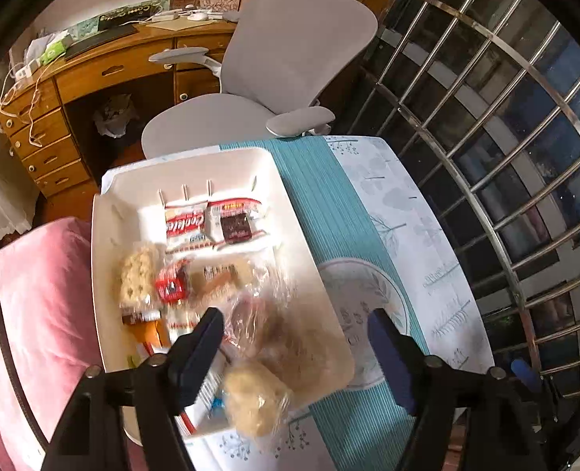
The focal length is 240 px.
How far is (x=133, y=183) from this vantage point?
27.9 cm

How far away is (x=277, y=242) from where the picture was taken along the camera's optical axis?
342mm

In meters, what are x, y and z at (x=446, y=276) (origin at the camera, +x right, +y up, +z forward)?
(0.324, -0.080, 0.424)

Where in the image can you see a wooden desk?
(109,73)

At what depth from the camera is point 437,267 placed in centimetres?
42.7

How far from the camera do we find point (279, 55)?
0.60 m

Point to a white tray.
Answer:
(294, 234)

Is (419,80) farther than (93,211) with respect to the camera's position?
Yes

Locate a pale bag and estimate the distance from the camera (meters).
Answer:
[255,399], 0.150 meters

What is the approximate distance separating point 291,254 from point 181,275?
0.14m

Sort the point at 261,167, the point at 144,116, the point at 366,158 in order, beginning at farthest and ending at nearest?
the point at 144,116 → the point at 366,158 → the point at 261,167

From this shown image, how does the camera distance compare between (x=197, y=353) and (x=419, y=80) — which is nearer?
(x=197, y=353)

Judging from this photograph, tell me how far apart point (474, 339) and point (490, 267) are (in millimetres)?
233

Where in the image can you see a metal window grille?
(511, 179)

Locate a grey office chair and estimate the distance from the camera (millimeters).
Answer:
[278, 73], 634 millimeters

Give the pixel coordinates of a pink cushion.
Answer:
(34, 317)

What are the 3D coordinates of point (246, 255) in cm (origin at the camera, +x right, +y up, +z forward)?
(-6.0, -2.7, 32.7)

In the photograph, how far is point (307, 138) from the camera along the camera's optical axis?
49.6cm

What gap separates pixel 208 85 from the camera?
847 millimetres

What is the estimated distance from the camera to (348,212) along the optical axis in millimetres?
425

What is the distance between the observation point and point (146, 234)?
0.31m

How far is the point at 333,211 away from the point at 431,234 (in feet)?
0.78

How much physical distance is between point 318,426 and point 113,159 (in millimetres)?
1499
